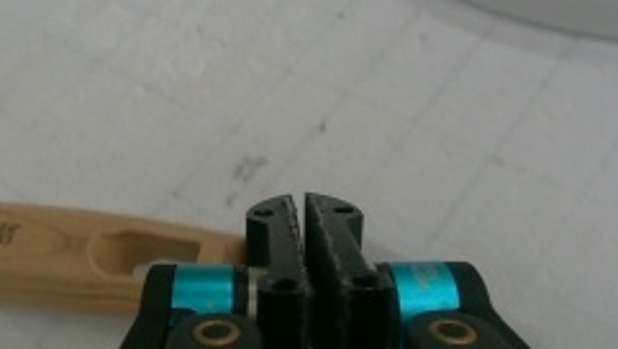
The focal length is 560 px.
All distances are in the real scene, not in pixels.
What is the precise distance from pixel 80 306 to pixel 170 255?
26mm

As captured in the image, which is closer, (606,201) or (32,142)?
(606,201)

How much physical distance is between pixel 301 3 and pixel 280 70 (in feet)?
0.089

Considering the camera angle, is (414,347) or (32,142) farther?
(32,142)

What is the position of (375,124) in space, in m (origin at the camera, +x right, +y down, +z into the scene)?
(0.016, -0.012, 0.141)

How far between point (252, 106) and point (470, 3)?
0.064 m

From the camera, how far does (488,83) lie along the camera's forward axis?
14.3 cm

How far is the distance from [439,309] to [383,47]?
9.4cm

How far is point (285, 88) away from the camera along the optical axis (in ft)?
0.502

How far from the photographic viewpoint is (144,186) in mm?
141

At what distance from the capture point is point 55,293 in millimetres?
105

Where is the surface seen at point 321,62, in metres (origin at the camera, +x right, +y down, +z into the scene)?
(0.003, -0.030, 0.156)

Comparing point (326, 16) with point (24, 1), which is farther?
point (24, 1)

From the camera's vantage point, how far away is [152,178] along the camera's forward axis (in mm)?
142

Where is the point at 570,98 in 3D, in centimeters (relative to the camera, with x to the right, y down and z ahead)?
(5.9, -1.7, 13.7)

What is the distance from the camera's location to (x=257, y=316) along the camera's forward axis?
7.4cm

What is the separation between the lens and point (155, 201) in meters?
0.138

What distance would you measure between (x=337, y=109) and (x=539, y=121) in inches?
1.83

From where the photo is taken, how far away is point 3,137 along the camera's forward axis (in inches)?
6.33

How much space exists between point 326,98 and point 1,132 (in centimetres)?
10.0

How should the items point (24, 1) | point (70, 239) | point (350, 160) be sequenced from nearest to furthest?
point (70, 239), point (350, 160), point (24, 1)

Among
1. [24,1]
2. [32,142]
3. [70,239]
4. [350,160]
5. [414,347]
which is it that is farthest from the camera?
[24,1]

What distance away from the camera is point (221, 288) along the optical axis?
0.079 metres
